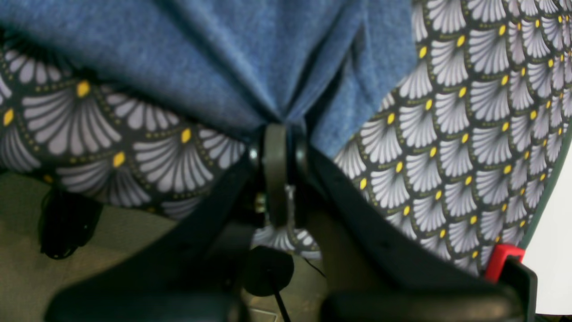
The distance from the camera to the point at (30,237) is 70.8 centimetres.
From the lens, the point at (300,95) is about 10.6 centimetres away.
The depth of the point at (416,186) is 15.1 centimetres.
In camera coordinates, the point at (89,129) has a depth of 9.3 centimetres.
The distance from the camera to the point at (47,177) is 9.4 centimetres.
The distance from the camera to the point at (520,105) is 15.8 centimetres.
